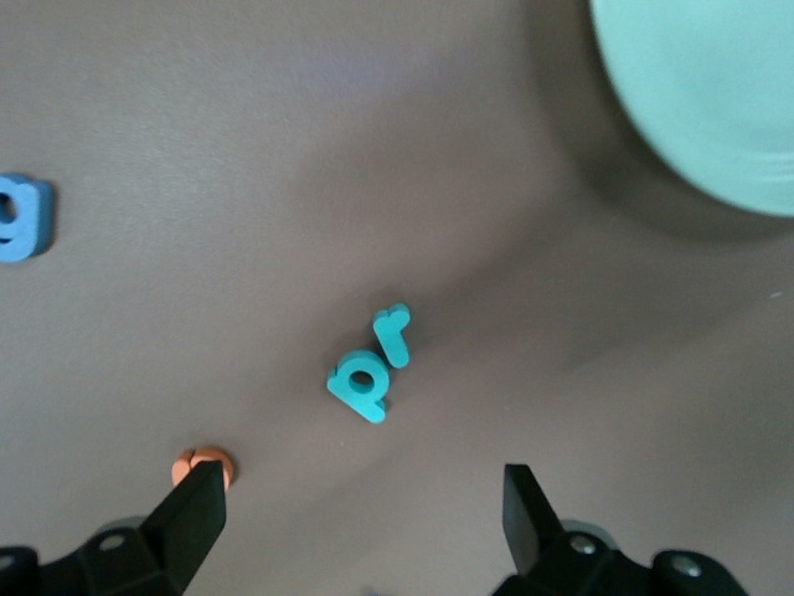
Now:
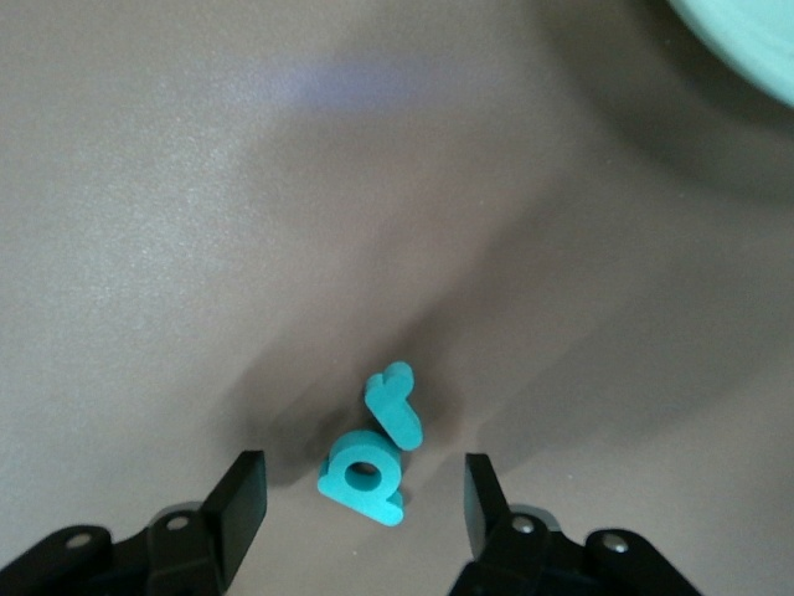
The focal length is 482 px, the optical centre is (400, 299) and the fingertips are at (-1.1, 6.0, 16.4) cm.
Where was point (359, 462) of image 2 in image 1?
[360, 371]
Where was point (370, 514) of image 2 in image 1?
[361, 412]
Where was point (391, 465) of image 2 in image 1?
[383, 376]
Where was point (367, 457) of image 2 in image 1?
[366, 368]
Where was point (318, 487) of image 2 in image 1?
[327, 385]
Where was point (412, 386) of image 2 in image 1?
[408, 322]
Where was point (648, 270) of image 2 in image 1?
[586, 267]
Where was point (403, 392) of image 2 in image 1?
[400, 325]
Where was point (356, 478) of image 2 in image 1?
[356, 383]
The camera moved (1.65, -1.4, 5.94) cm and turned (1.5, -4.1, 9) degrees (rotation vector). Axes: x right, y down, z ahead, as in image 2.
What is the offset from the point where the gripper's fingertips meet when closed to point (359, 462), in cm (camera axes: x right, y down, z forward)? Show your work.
In image 1: (360, 371)
Lens distortion: small
With the camera's turn undone = (360, 371) rotated by (-1.5, 4.1, -9) degrees = (407, 386)
Disparity in y = 386 - 462 = -76 px
Pixels from centre = 386 - 299 = 87 px
Depth = (focal length * move down - pixels from centre * move ahead) / disparity = (482 * (-1.4) - 87 * 5.94) / (-76) = (-674.8 - 516.78) / (-76) = -1191.58 / (-76) = 15.7 cm
Right of the camera = (x - centre x) * depth / focal length = (359 - 400) * 15.7 / 482 = -1.3 cm
Down from the camera = (y - centre y) * depth / focal length = (462 - 299) * 15.7 / 482 = 5.3 cm
From the fingertips = (right, down, depth) - fingertips = (-1.3, 5.3, 15.7) - (-1.1, 6.0, 16.4) = (-0.2, -0.7, -0.7) cm
Is that point where the fingertips would close? yes
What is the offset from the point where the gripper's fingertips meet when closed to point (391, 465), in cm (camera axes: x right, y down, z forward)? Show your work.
In image 1: (383, 376)
Lens distortion: small
With the camera's turn undone = (383, 376) rotated by (-1.5, 4.1, -9) degrees = (431, 388)
Disparity in y = 388 - 465 = -77 px
Pixels from centre = 388 - 299 = 89 px
Depth = (focal length * move down - pixels from centre * move ahead) / disparity = (482 * (-1.4) - 89 * 5.94) / (-77) = (-674.8 - 528.66) / (-77) = -1203.46 / (-77) = 15.6 cm
Right of the camera = (x - centre x) * depth / focal length = (391 - 400) * 15.6 / 482 = -0.3 cm
Down from the camera = (y - centre y) * depth / focal length = (465 - 299) * 15.6 / 482 = 5.4 cm
From the fingertips = (right, down, depth) - fingertips = (-0.3, 5.4, 15.6) - (-1.1, 6.0, 16.4) = (0.8, -0.6, -0.8) cm
Is that point where the fingertips would close? yes
